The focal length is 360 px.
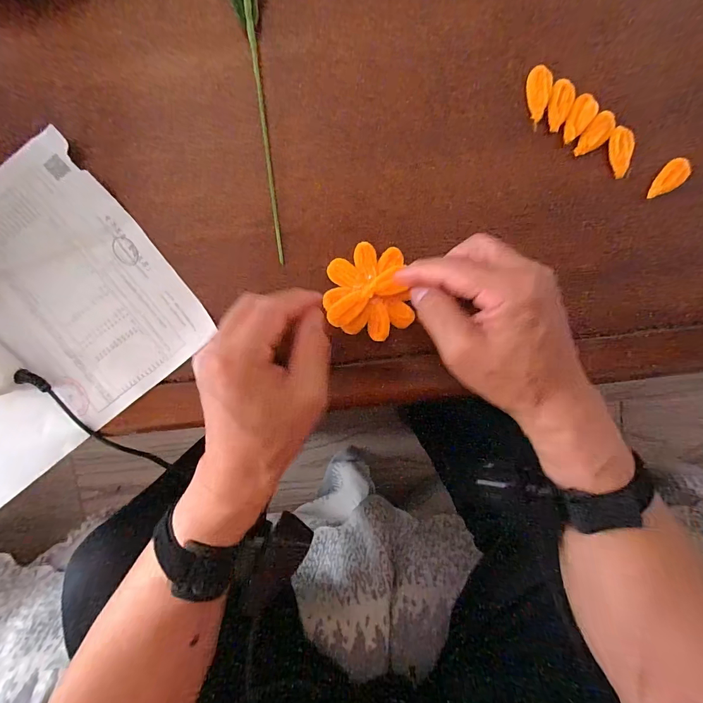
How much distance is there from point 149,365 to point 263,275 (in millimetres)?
127

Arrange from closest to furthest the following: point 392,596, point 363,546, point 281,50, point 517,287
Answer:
point 517,287, point 281,50, point 392,596, point 363,546

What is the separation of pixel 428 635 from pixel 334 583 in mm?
130

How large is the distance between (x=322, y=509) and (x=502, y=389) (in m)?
0.612

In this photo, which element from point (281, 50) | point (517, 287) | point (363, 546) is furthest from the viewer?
point (363, 546)

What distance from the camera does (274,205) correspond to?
302 millimetres

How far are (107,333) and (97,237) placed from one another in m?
0.081

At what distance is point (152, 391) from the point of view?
31.9 centimetres

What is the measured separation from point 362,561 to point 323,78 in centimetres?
56.0

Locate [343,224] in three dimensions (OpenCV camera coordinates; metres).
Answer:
(-0.007, -0.109, 0.307)

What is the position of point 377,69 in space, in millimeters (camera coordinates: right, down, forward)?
(22, -233, 296)

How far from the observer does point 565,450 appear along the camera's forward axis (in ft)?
0.748

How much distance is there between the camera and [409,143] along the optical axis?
0.986 ft

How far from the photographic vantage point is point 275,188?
0.301m

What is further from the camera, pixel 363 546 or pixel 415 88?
pixel 363 546

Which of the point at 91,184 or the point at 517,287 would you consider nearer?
the point at 517,287

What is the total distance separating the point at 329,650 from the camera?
0.409 metres

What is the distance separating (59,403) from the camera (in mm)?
310

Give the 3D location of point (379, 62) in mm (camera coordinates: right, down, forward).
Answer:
(23, -239, 295)

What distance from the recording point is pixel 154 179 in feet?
0.984

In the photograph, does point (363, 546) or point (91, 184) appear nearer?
point (91, 184)

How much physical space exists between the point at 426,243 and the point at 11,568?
77.0cm

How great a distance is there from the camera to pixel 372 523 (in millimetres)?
536
